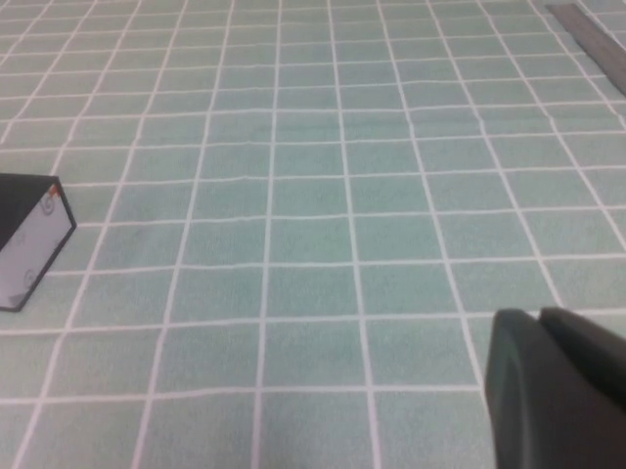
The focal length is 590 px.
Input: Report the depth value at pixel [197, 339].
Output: About 0.28 metres.
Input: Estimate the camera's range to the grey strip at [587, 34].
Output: About 0.52 metres.
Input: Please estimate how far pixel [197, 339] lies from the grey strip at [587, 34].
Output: About 0.45 metres.
